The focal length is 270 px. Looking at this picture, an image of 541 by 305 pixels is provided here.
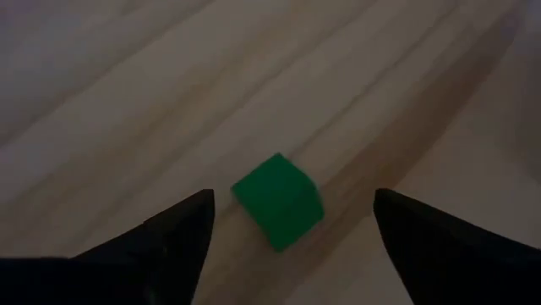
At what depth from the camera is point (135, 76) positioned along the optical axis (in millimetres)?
139

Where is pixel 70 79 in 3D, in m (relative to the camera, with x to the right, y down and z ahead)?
(-0.100, -0.037, 0.134)

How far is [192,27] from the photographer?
0.148 metres

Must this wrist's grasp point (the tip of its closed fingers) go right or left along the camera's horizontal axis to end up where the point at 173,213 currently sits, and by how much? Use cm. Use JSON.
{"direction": "left", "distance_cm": 4.0}

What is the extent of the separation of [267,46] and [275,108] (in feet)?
0.119

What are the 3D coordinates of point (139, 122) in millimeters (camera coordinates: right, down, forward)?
(-66, -16, 135)

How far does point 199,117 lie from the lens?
0.140 metres

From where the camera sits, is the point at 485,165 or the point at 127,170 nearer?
the point at 127,170

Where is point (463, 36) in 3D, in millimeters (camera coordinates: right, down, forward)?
(124, -77, 176)

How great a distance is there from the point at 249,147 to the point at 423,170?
99 mm

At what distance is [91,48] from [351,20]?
0.145 metres

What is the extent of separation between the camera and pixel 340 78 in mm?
157

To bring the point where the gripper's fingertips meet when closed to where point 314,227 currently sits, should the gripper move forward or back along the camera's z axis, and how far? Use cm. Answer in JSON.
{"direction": "forward", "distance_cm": 3.0}

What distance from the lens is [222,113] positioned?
143 millimetres

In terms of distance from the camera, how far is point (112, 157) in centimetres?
13.0

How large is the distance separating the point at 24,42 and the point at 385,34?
0.195 metres

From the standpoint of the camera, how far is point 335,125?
0.496 ft

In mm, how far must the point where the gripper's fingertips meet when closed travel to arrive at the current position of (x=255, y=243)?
39

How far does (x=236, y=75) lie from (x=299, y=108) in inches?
1.52

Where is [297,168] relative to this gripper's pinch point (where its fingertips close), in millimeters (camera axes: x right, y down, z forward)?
(3, -12, 30)

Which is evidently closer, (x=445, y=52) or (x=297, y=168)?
(x=297, y=168)

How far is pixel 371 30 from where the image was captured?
166 millimetres

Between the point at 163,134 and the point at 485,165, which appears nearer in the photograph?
the point at 163,134

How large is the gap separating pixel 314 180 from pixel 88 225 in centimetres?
11.0

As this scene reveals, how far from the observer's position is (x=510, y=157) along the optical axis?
6.51 inches
